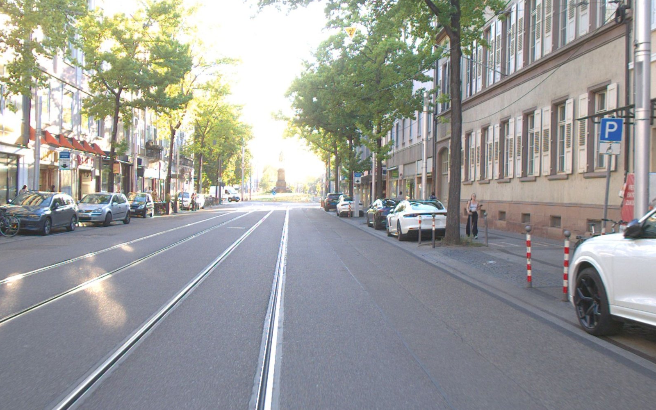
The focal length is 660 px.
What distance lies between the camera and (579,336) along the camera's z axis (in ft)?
25.6

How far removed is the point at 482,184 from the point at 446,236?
11.7m

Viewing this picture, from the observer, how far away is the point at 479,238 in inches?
930

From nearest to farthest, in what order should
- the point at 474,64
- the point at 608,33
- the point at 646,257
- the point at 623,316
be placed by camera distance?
1. the point at 646,257
2. the point at 623,316
3. the point at 608,33
4. the point at 474,64

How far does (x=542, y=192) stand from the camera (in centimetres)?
2456

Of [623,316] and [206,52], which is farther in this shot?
[206,52]

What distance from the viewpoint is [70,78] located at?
134 feet

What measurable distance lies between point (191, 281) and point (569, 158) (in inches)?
596

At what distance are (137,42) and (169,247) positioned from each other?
794 inches

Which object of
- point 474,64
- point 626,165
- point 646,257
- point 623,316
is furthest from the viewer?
point 474,64

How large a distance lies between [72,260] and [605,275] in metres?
11.0

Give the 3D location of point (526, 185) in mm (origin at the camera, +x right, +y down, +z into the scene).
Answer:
(7774, -728, 26132)

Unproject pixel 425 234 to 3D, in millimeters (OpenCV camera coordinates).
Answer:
(3377, 978, 23045)

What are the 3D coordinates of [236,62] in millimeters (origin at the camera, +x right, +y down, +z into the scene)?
(-7442, -11024, 53433)

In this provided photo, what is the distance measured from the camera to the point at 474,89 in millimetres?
33401

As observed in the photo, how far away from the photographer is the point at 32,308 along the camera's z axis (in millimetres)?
8539

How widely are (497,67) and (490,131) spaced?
2.83 m

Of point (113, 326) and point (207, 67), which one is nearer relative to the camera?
point (113, 326)

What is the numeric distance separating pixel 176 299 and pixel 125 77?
2685cm

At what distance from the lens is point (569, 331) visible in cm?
817

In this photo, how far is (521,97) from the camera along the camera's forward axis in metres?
26.9

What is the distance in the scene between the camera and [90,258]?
585 inches

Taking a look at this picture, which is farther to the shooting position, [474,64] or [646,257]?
[474,64]
